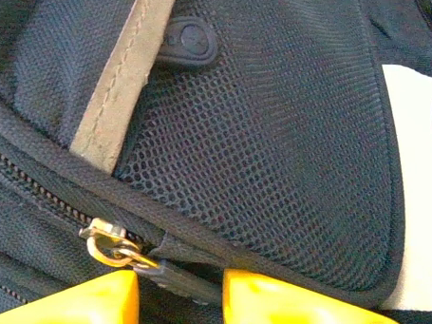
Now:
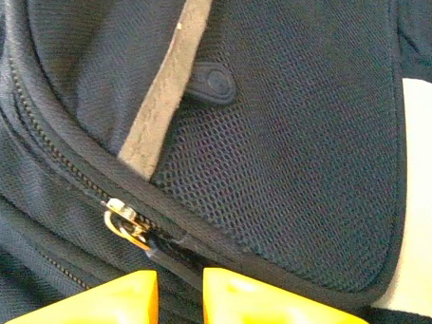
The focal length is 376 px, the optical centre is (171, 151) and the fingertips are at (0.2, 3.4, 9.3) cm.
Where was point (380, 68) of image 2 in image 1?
[359, 54]
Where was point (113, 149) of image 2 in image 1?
[63, 140]
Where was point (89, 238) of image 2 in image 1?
[54, 261]
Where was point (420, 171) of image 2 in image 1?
[412, 156]
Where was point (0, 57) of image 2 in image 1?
out of view
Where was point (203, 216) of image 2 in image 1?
[183, 211]
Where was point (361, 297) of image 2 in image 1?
[375, 295]
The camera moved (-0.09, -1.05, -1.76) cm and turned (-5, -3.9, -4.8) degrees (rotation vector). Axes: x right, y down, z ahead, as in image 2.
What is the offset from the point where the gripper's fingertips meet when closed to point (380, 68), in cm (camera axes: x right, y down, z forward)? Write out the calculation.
In image 1: (359, 54)
Lens distortion: small
With the camera's turn undone = (359, 54) rotated by (5, 3.9, 4.8) degrees = (407, 32)
Shift in y = 32 - 68 = -36 px
Pixels from centre = 32 - 151 = -119 px
Depth = (focal length * move down - pixels from centre * move ahead) / shift = (376 * (-1.05) - (-119) * (-1.76)) / (-36) = (-394.8 - 209.44) / (-36) = -604.24 / (-36) = 16.8 cm
Right of the camera = (x - centre x) * depth / focal length = (380 - 171) * 16.8 / 376 = 9.3 cm
Down from the camera = (y - centre y) * depth / focal length = (68 - 151) * 16.8 / 376 = -3.7 cm
Offset = (right, down, depth) - fingertips = (9.3, -3.7, 16.8) - (0.2, 3.4, 9.3) = (9.1, -7.1, 7.5) cm
Would the fingertips close on that exact spot? no
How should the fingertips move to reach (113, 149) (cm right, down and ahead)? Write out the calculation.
In image 1: (63, 140)
Lens distortion: small
With the camera's turn undone = (63, 140) rotated by (5, 3.9, 4.8) degrees = (92, 100)
Shift in y = 100 - 149 = -49 px
Pixels from centre = 100 - 151 = -51 px
Depth = (focal length * move down - pixels from centre * move ahead) / shift = (376 * (-1.05) - (-51) * (-1.76)) / (-49) = (-394.8 - 89.76) / (-49) = -484.56 / (-49) = 9.9 cm
Right of the camera = (x - centre x) * depth / focal length = (113 - 171) * 9.9 / 376 = -1.5 cm
Down from the camera = (y - centre y) * depth / focal length = (149 - 151) * 9.9 / 376 = -0.1 cm
Offset = (right, down, depth) - fingertips = (-1.5, -0.1, 9.9) - (0.2, 3.4, 9.3) = (-1.7, -3.5, 0.6) cm
Would the fingertips close on that exact spot? no
